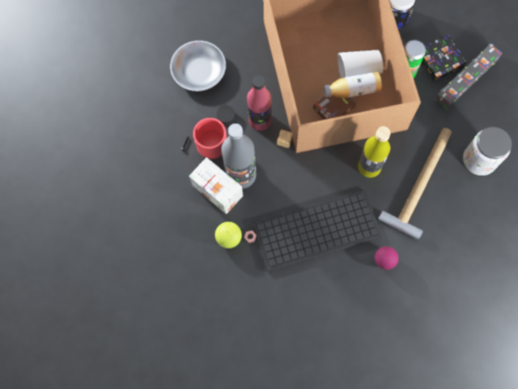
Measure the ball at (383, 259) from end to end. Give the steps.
Actual size ≈ 5.5 cm
Edges: (378, 265), (394, 249)
Apparent size = √((394 − 378)² + (265 − 249)²) = 23 px
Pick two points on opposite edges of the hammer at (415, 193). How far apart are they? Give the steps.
Actual size ≈ 30.4 cm
Edges: (398, 230), (448, 129)
Apparent size = √((448 − 398)² + (230 − 129)²) = 113 px
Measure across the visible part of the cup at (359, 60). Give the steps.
Actual size ≈ 5.8 cm
Edges: (359, 52), (361, 74)
Apparent size = √((361 − 359)² + (74 − 52)²) = 22 px
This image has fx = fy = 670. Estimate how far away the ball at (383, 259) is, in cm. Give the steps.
Depth = focal length × actual size / apparent size = 670 × 5.5 / 23 = 160.2 cm
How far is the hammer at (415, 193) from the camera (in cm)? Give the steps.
Depth = focal length × actual size / apparent size = 670 × 30.4 / 113 = 180.2 cm
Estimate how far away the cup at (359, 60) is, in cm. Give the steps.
Depth = focal length × actual size / apparent size = 670 × 5.8 / 22 = 176.6 cm
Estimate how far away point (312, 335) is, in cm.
163.1
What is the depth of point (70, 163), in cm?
177.3
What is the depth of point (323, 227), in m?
1.695
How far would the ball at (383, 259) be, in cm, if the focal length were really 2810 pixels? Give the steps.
Depth = focal length × actual size / apparent size = 2810 × 5.5 / 23 = 672.0 cm
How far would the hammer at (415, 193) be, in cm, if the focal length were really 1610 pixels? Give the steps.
Depth = focal length × actual size / apparent size = 1610 × 30.4 / 113 = 433.1 cm
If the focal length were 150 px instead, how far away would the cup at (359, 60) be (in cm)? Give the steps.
Depth = focal length × actual size / apparent size = 150 × 5.8 / 22 = 39.5 cm
